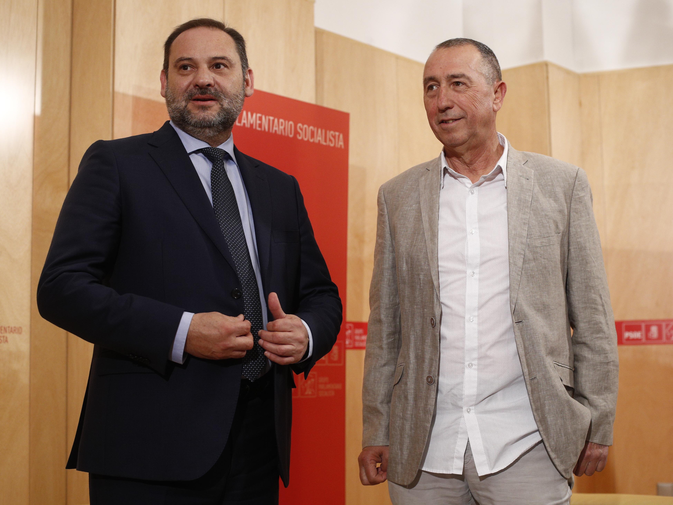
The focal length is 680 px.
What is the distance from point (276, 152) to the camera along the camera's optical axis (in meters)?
3.31

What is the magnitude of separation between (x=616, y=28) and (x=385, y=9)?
178 centimetres

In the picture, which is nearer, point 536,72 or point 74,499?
point 74,499

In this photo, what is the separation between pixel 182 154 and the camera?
191 centimetres

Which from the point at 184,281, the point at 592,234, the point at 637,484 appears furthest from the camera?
the point at 637,484

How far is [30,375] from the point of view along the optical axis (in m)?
3.22

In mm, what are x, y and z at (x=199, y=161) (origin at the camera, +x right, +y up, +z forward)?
(-396, 264, 1972)

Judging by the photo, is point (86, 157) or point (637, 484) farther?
point (637, 484)

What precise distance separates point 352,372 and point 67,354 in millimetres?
1920

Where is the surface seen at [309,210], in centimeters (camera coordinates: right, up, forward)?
(-14, 22, 348)

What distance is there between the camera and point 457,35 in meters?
5.56

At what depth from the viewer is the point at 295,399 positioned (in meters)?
3.39

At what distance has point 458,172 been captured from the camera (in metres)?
2.21

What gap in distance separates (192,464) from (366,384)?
695 mm

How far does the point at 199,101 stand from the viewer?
78.7 inches

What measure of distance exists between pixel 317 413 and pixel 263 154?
133 centimetres

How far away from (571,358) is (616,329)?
11.6 ft

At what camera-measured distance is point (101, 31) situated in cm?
321

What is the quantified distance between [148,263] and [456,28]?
14.6ft

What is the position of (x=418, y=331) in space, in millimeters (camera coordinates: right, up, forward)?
(245, -238, 2035)

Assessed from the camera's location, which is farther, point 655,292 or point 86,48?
point 655,292

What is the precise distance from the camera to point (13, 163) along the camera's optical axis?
3229mm

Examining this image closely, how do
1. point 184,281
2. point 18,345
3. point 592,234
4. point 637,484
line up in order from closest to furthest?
point 184,281 < point 592,234 < point 18,345 < point 637,484
